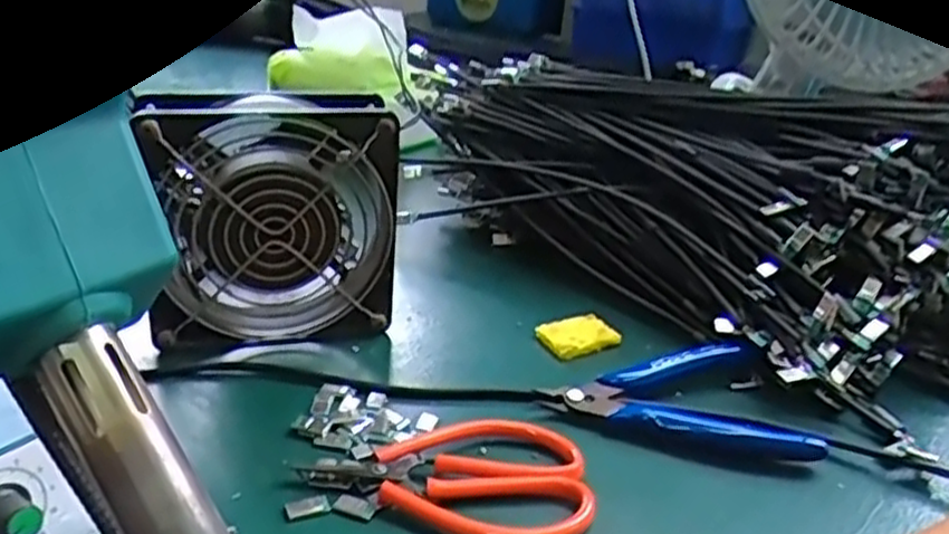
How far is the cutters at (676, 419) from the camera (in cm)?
38.4
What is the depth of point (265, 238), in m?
0.385
